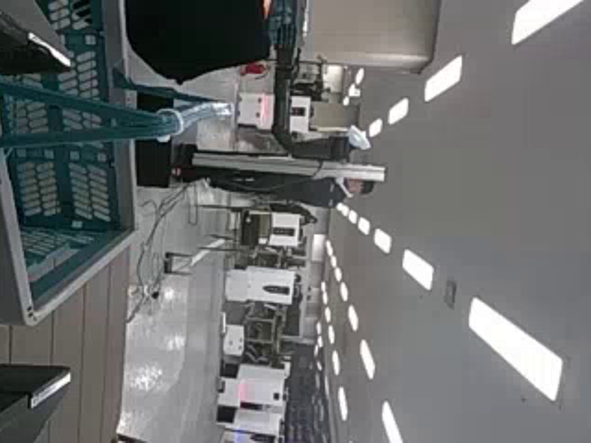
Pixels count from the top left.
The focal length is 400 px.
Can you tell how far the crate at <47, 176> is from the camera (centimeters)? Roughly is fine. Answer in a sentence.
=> The camera is 43 centimeters from the crate at <47, 176>.
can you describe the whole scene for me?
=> it's a big indoor room seen sideways, with rows of bright ceiling lights and a shiny floor. a teal and grey container sits close to the camera, and white machines or equipment are lined up in the background. there's also at least one person in dark clothes.
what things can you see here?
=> a slotted container, ceiling lights, white equipment, cables, a person
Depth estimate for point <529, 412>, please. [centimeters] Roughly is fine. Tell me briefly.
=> 273 centimeters or so.
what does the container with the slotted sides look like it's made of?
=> it looks like it's made of plastic.
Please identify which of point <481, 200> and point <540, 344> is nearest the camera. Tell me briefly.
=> Point <540, 344>, I think.
